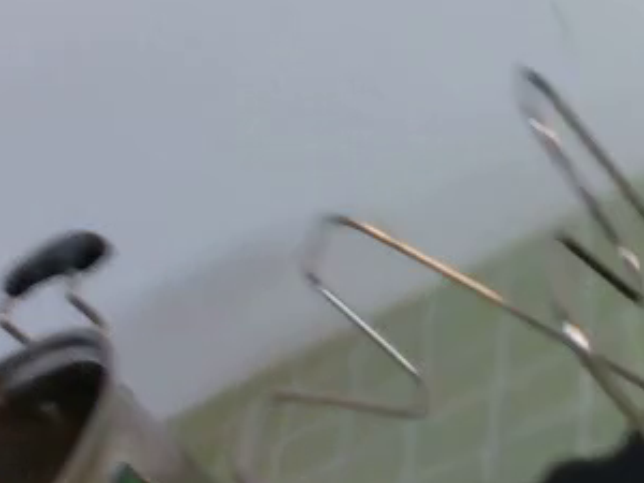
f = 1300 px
Input: depth of point (194, 348)
Round it.
Output: roughly 76 cm
Input: Estimate the distance from the camera to point (162, 329). Round it.
Output: roughly 75 cm
Input: Point (325, 144) — depth? Round it.
Output: roughly 65 cm
Input: need distance point (381, 252) to point (537, 59)
Round it.
Output: roughly 15 cm
Input: Tell me the distance between the camera and point (537, 59). Round it.
Output: roughly 60 cm
Input: Point (381, 252) — depth? Round it.
Output: roughly 69 cm
Input: Depth reading at point (220, 187)? Round it.
Output: roughly 68 cm
